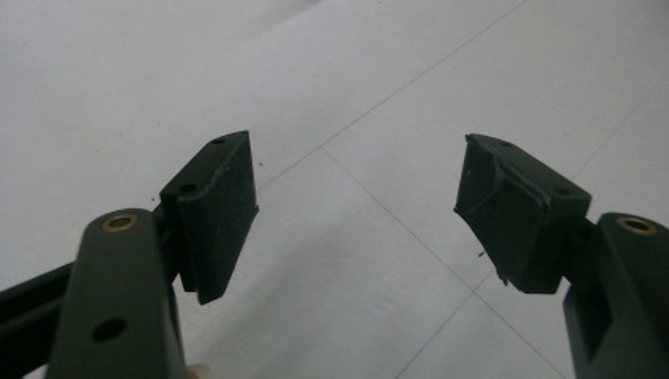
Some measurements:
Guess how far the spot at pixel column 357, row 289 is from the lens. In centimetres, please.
13.5 centimetres

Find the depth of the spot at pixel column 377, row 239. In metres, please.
0.145 metres

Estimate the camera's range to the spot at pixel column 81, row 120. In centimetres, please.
17.2 centimetres

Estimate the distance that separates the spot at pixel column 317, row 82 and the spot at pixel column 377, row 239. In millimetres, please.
94 millimetres

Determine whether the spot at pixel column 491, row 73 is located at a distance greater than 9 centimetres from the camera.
Yes

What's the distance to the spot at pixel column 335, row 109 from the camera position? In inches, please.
7.0 inches

